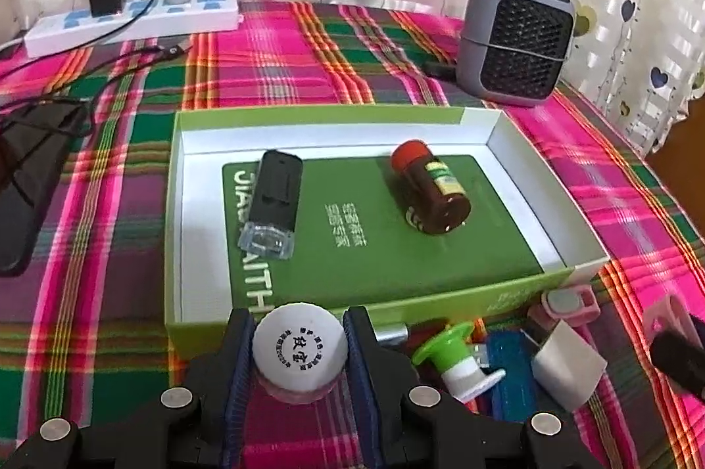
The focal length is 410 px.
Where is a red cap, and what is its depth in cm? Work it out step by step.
Pixel: (410, 154)
Edge pixels: (391, 165), (425, 144)
Apparent size = sqrt((425 - 391)^2 + (165 - 144)^2) = 40 px
True size: about 2.5 cm
Depth = focal length * true size / apparent size = 410 * 2.5 / 40 = 25.6 cm
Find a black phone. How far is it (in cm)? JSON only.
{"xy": [6, 196], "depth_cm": 21.3}
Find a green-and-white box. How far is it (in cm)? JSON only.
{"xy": [526, 157], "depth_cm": 25.5}
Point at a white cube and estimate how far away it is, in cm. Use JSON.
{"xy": [569, 364], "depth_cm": 15.7}
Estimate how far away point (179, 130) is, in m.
0.24
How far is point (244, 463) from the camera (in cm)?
14.1
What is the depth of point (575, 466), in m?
0.05
